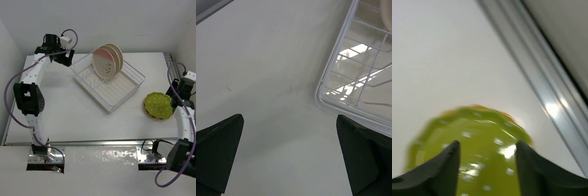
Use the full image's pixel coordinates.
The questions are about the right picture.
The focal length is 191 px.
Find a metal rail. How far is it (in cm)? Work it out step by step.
Position in the image: (560, 109)
Edges: (536, 95), (568, 76)
Size in the image = sqrt((568 - 536)^2 + (95 - 76)^2) = 37 px
Actual size ≈ 6.6 cm
Depth = focal length * actual size / size in the image = 191 * 6.6 / 37 = 34.1 cm
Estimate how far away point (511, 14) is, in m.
0.350
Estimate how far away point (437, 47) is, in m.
0.336
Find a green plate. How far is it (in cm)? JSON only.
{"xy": [485, 191], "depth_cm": 27.0}
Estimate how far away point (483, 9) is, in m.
0.349
